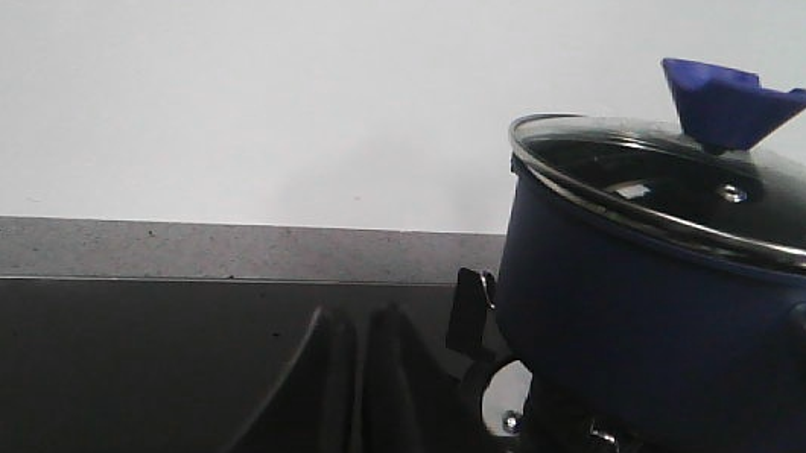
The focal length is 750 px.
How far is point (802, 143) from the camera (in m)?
0.646
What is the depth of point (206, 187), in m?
0.563
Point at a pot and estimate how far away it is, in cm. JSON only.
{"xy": [672, 288], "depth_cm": 26.6}
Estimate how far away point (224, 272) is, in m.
0.503
